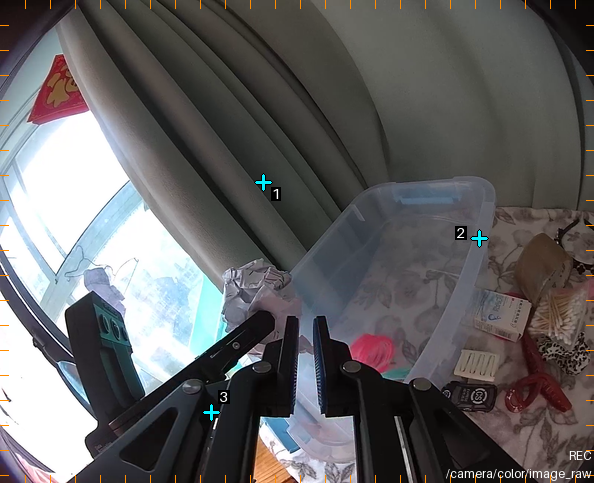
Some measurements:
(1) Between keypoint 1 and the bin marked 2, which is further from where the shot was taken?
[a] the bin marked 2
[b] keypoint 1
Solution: [b]
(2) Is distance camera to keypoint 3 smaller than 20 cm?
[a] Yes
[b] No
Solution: [a]
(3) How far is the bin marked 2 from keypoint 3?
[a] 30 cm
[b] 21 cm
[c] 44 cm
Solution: [b]
